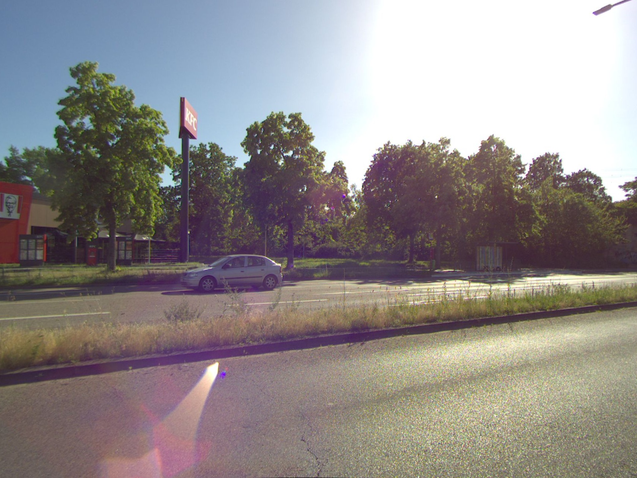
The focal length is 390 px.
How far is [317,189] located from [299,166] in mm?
2828

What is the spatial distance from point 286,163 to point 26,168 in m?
49.4

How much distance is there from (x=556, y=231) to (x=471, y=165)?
14.7 meters

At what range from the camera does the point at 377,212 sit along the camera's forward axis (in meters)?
42.6

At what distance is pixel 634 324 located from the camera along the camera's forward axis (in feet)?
27.5

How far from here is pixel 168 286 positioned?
16.1m

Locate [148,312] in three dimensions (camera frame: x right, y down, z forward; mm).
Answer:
(-3803, 1565, 8635)

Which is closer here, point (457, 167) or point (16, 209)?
point (16, 209)

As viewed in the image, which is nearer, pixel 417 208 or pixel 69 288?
pixel 69 288

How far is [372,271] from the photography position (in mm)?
27035

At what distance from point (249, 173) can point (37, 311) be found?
17.9 metres

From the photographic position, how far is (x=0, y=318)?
7.48m

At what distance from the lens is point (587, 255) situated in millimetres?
48545

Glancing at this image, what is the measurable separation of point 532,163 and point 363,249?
44648 mm

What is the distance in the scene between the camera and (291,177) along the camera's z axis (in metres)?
26.4

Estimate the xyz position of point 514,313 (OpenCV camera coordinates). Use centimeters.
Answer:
(433, 158, 879)

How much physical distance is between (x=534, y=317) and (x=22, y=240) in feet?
110

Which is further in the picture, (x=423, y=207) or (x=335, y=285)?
(x=423, y=207)

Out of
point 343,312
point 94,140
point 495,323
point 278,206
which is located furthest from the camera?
point 278,206

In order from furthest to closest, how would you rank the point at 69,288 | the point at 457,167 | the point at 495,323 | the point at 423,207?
the point at 457,167 > the point at 423,207 > the point at 69,288 > the point at 495,323

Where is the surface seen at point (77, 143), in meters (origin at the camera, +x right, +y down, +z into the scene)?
(-13.12, -5.01, 21.05)

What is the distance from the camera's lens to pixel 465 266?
1523 inches

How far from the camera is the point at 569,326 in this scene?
7.94 m
